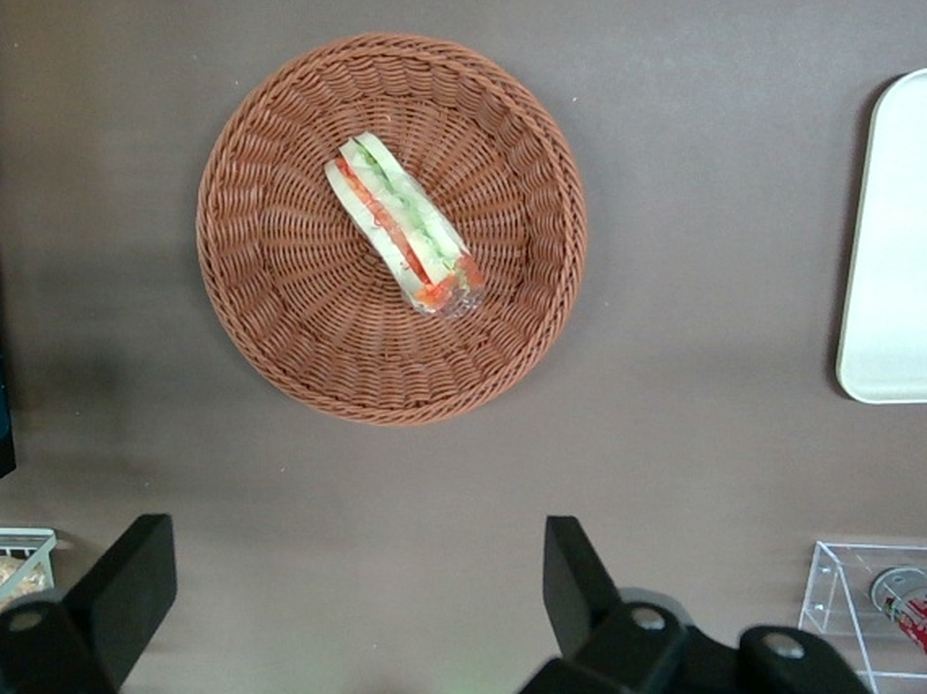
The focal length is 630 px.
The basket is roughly 11 inches across.
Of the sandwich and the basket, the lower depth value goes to the sandwich.
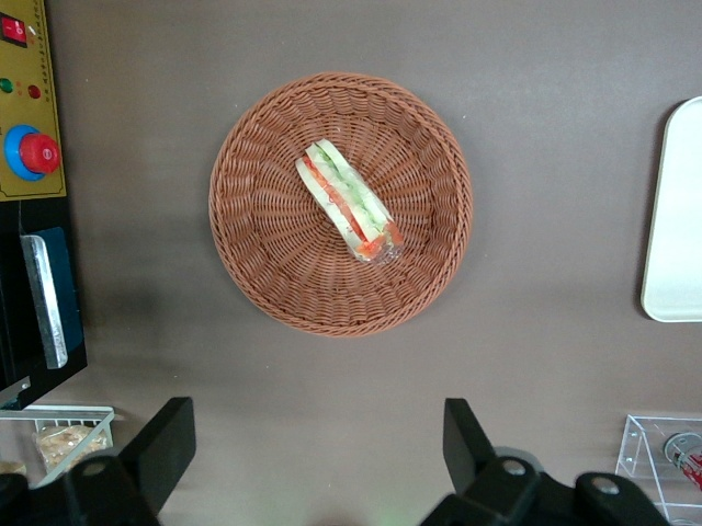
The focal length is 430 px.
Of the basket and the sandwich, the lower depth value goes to the sandwich.
